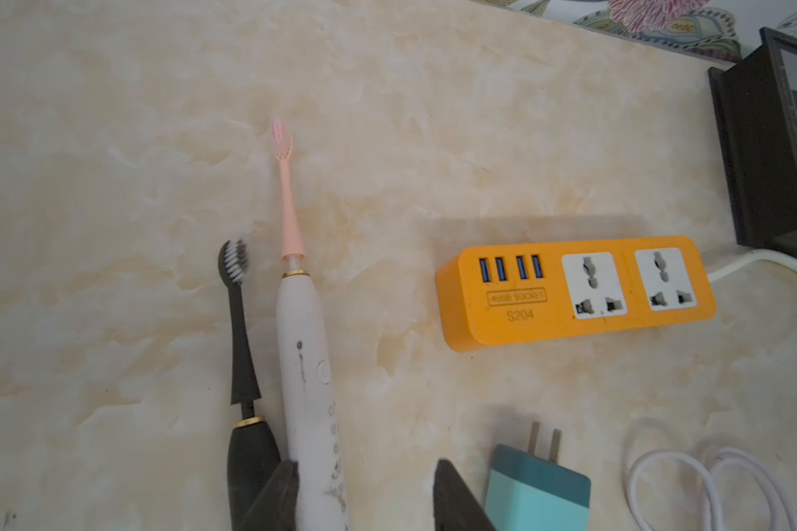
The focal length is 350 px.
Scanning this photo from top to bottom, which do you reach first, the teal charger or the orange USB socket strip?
the orange USB socket strip
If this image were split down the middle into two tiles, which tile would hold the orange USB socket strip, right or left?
right
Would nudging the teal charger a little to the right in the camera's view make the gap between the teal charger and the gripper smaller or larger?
larger
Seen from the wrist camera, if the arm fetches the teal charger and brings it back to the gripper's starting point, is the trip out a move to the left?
no
